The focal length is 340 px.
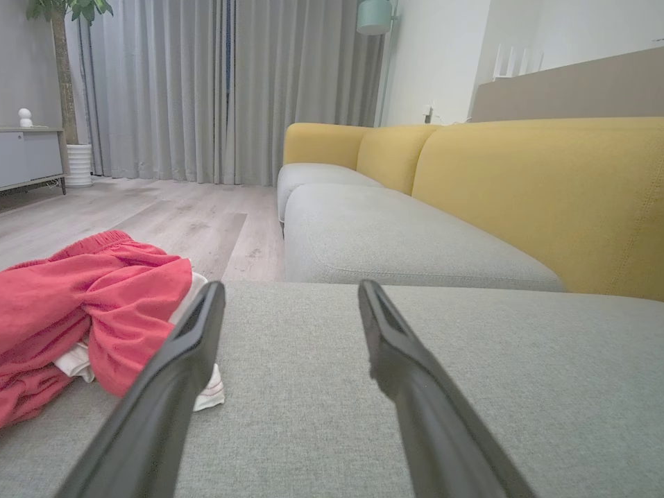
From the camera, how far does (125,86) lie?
3.24 m

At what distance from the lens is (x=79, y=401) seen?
8.68 inches

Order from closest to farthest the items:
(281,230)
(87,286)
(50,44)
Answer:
(87,286), (281,230), (50,44)

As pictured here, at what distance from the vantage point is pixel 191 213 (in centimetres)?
229.5

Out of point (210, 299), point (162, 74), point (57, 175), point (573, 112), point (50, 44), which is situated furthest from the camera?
point (162, 74)

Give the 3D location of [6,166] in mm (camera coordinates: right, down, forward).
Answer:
(-1978, -513, 1810)

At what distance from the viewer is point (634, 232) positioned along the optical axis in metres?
0.71

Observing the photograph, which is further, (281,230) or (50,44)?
(50,44)

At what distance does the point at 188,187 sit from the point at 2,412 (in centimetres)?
337.7

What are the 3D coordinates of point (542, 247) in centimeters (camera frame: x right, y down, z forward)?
(51.7, -0.1, 89.4)

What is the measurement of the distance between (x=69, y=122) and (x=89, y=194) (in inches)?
28.79

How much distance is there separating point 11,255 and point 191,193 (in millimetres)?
1773

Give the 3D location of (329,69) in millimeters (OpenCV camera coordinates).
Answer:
(-27, -1832, 3539)

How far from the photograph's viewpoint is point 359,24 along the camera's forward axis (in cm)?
303.9

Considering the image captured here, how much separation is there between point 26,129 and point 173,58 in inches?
69.05

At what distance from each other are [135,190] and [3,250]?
1646mm

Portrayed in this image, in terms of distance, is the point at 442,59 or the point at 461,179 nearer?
the point at 461,179

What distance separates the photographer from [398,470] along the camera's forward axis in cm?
21.1

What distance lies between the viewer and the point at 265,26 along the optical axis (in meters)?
3.33

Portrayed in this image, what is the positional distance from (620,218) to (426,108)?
1944 millimetres

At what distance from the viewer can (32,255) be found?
132.4 cm

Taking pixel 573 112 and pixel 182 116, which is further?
pixel 182 116

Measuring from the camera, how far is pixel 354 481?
201mm
